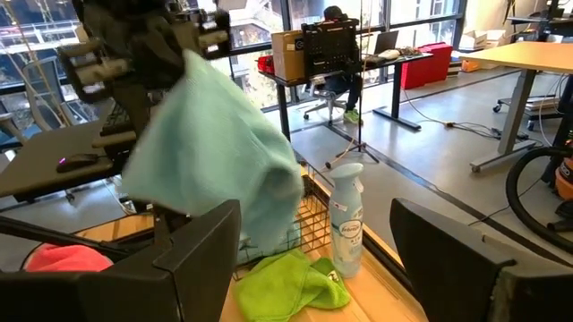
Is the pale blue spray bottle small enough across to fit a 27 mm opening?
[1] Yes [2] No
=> 2
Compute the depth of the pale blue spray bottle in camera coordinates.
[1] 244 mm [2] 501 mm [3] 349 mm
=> 2
